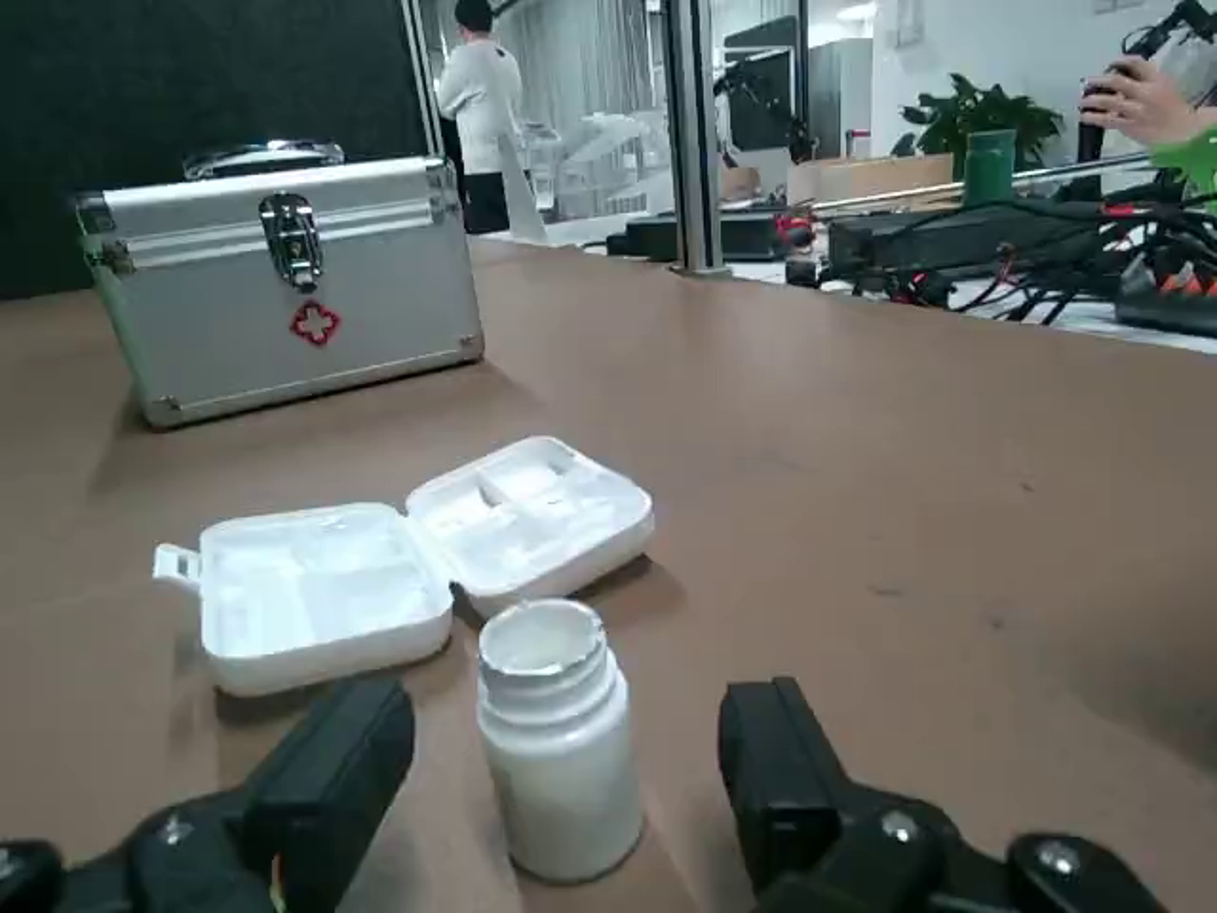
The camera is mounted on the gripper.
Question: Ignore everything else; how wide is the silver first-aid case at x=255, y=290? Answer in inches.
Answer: 6.1 in

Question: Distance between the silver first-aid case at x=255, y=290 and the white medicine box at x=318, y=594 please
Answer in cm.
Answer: 33.6 cm

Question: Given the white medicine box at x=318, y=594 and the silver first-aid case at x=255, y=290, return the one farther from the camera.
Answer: the silver first-aid case

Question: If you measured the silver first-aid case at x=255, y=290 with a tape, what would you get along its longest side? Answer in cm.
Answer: 24.3 cm

